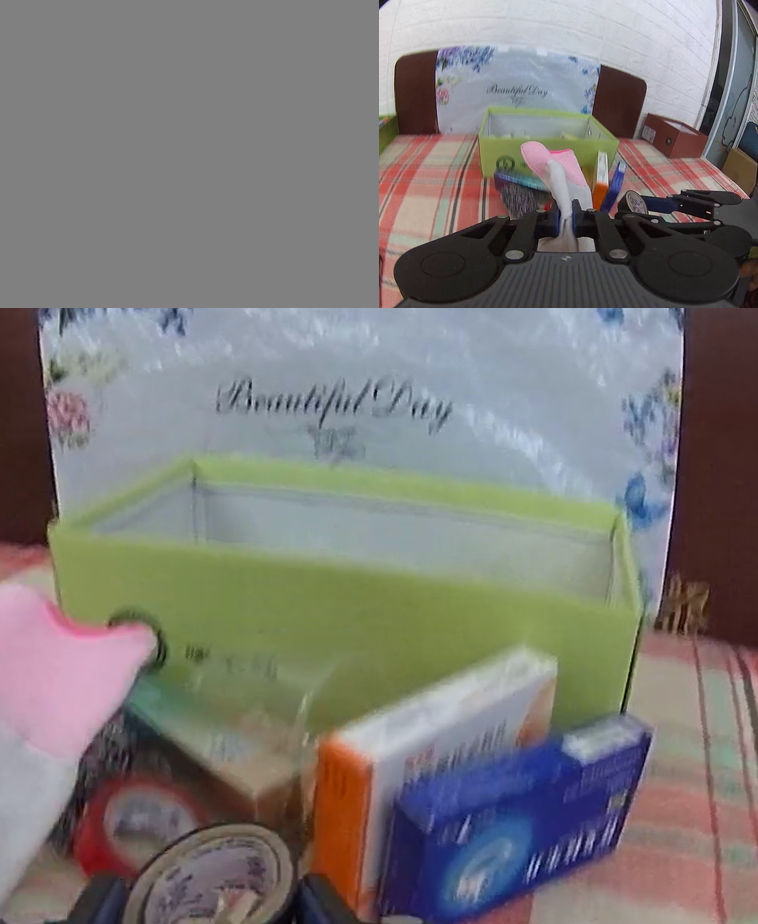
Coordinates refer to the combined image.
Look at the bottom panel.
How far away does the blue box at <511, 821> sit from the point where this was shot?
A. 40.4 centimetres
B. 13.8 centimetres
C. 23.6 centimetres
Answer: C.
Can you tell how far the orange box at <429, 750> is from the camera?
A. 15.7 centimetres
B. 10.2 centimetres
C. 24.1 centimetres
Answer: C.
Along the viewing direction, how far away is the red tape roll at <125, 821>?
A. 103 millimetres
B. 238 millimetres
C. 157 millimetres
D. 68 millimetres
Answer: B.
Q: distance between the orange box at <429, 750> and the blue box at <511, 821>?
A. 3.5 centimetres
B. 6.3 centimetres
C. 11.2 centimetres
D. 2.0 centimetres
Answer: A.
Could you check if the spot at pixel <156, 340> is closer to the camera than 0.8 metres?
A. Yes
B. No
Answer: A.
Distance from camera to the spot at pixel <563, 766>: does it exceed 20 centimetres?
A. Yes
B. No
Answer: A.
